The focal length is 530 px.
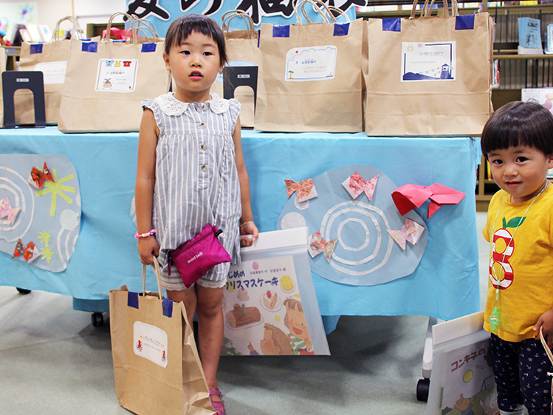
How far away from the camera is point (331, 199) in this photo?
1485mm

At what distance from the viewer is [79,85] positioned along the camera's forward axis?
5.67 feet

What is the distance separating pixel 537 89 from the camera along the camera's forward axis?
3839 mm

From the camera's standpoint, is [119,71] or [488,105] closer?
[488,105]

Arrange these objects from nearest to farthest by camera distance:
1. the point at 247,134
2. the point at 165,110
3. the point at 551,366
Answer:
1. the point at 551,366
2. the point at 165,110
3. the point at 247,134

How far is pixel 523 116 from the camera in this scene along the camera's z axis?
1043 mm

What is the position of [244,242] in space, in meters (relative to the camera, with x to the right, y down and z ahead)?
(-0.09, 0.10, 1.49)

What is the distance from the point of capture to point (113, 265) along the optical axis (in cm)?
169

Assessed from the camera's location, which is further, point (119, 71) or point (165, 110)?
point (119, 71)

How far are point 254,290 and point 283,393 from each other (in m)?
0.31

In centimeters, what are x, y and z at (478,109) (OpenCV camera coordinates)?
(54, -26, 139)

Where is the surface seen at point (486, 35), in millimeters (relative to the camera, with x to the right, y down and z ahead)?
(554, -454, 1375)

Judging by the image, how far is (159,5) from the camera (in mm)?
2395

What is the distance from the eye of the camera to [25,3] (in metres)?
10.9

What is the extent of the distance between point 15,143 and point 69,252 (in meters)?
0.40

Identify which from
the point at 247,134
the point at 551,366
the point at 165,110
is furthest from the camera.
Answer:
the point at 247,134

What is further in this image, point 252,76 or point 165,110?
point 252,76

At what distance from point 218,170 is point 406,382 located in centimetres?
84

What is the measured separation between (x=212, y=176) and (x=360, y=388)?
2.48 ft

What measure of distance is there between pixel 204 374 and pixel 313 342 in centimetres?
32

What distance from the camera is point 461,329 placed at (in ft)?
3.73

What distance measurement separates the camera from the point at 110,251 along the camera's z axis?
168 centimetres

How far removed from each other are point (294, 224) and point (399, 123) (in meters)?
0.41
